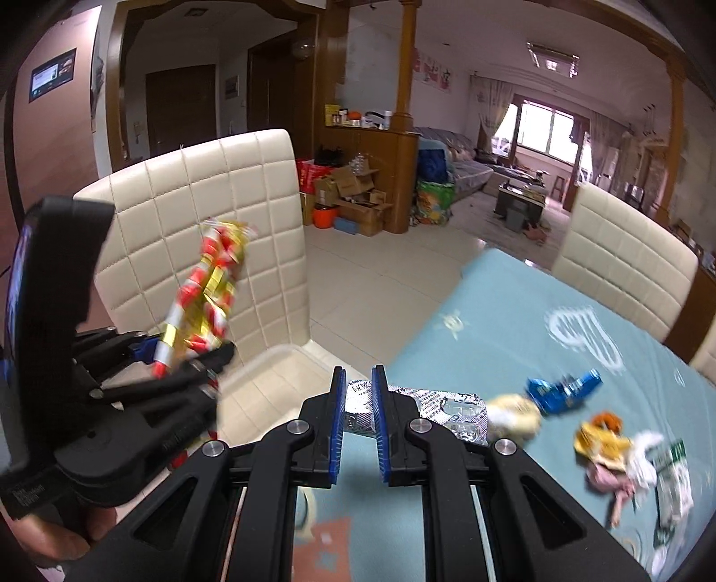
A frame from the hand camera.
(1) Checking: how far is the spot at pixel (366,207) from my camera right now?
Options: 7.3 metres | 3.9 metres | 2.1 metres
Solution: 2.1 metres
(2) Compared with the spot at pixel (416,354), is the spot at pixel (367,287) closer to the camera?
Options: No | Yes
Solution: No
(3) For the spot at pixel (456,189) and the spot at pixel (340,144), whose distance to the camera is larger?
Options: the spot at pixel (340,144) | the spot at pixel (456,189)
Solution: the spot at pixel (456,189)
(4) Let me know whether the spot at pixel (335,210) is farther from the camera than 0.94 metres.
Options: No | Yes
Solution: Yes
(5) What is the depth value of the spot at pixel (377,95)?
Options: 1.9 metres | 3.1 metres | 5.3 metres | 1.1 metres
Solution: 1.9 metres
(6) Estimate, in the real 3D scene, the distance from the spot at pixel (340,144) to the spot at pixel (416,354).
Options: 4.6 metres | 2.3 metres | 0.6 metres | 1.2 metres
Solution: 2.3 metres
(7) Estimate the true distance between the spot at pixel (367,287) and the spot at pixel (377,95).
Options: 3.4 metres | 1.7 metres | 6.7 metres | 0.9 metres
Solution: 1.7 metres
